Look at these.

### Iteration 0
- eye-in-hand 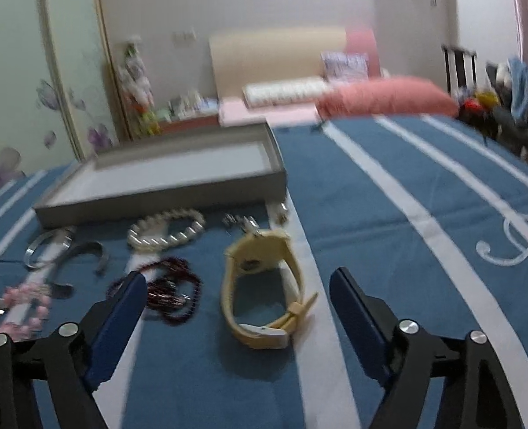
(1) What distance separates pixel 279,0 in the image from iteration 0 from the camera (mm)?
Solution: 1739 mm

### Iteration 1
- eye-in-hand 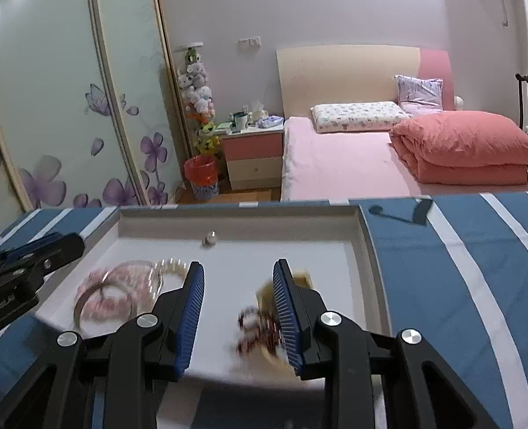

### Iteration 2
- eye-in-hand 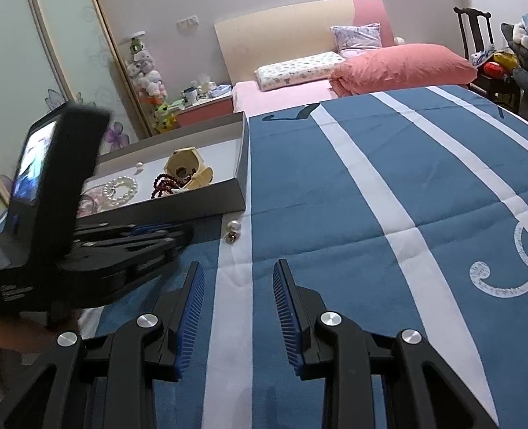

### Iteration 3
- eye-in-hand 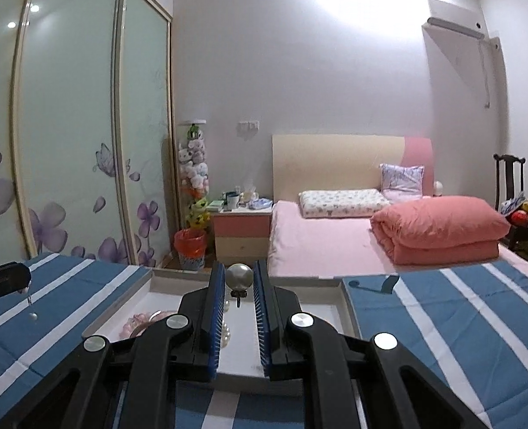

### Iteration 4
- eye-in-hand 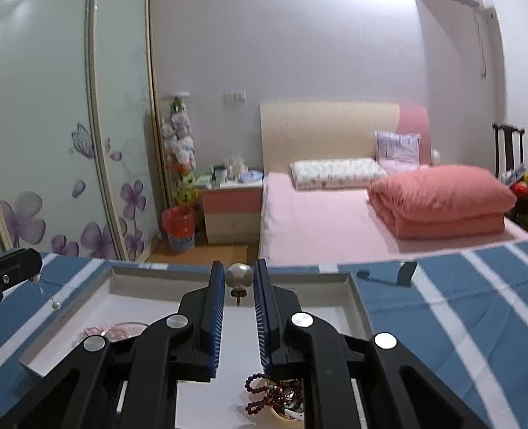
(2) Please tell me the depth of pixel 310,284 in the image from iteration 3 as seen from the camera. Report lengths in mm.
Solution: 420 mm
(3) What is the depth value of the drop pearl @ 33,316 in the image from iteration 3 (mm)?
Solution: 302 mm
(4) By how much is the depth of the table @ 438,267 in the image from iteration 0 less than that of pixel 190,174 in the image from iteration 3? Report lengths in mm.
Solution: 1957 mm
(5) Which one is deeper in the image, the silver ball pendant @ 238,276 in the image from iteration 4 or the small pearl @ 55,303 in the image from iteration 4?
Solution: The small pearl
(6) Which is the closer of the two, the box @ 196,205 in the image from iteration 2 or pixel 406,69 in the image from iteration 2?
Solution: The box @ 196,205 in the image from iteration 2
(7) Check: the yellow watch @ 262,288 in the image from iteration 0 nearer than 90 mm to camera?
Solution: No
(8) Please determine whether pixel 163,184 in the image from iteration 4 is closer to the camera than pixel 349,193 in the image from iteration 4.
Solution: No
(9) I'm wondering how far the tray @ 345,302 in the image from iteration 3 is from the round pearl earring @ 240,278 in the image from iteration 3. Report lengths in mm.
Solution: 299 mm
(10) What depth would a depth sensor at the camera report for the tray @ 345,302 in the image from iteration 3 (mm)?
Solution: 370 mm
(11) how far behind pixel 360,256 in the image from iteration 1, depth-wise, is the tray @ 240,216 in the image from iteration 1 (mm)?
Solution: 59 mm
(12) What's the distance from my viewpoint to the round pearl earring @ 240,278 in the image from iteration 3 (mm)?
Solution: 120 mm
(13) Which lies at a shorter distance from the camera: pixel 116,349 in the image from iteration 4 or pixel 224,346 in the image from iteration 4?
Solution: Pixel 116,349 in the image from iteration 4
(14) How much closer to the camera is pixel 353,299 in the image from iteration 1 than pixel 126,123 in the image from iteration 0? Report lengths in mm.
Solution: 1893 mm
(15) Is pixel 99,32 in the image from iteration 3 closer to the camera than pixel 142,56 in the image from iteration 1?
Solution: Yes
